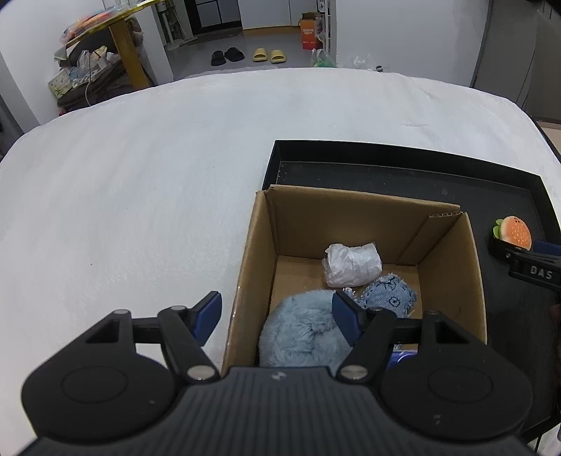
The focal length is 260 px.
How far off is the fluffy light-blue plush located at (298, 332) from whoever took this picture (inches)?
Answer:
About 6.4 inches.
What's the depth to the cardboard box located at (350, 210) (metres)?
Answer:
It's 0.186 metres away.
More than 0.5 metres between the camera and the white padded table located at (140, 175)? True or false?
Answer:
false
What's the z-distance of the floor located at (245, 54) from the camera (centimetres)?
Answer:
Close to 174.9 centimetres.
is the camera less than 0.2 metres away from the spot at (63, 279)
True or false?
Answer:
false
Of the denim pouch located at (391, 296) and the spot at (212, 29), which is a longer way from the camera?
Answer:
The spot at (212, 29) is further away.
